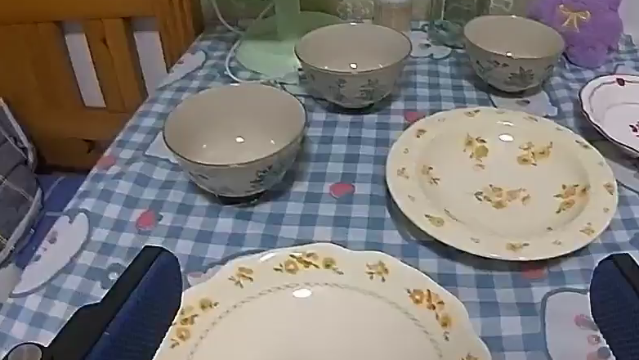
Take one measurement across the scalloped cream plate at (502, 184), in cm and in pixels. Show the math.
Real size ≈ 20.3 cm
Edge pixels: (387, 158), (615, 209)
Size in pixels = √((615 − 387)² + (209 − 158)²) = 234 px
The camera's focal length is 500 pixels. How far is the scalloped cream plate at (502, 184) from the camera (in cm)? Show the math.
Depth = focal length × real size ÷ size in pixels = 500 × 20.3 ÷ 234 = 43.4 cm
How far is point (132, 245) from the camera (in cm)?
38.3
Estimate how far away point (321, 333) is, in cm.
31.6
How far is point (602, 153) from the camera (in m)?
0.50
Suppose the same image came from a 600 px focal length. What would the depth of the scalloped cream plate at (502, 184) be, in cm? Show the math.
Depth = focal length × real size ÷ size in pixels = 600 × 20.3 ÷ 234 = 52.1 cm
